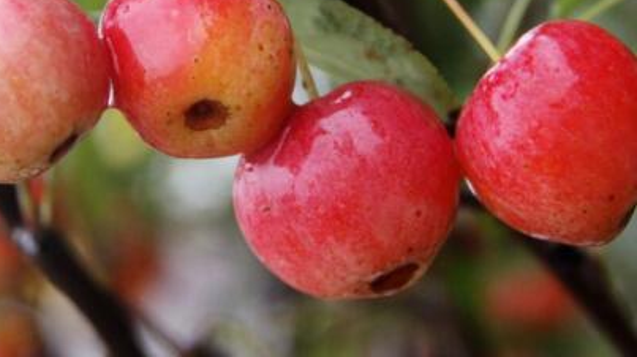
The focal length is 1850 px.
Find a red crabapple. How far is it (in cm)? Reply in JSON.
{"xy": [351, 193], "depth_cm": 19.8}
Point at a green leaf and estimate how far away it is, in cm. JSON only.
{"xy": [358, 45], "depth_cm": 22.1}
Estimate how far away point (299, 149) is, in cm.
20.2
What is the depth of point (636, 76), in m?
0.196
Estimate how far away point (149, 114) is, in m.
0.197
